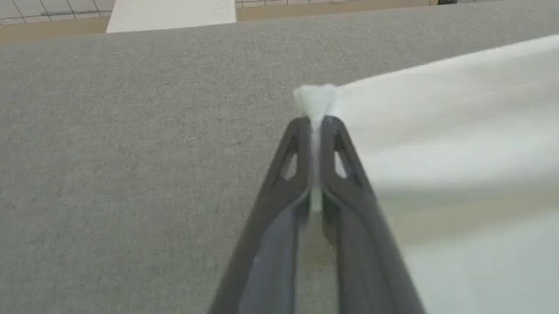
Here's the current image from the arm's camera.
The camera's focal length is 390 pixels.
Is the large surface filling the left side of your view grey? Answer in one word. Yes
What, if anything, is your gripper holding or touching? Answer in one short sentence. My gripper is pinching the end of a white, cloth-like piece of material.
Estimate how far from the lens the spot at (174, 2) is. 72 centimeters.
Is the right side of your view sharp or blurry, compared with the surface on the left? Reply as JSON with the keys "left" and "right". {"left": "sharp", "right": "blurry"}
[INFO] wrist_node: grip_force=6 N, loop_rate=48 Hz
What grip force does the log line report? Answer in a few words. 6 N
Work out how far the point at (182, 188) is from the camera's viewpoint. 22 centimeters.
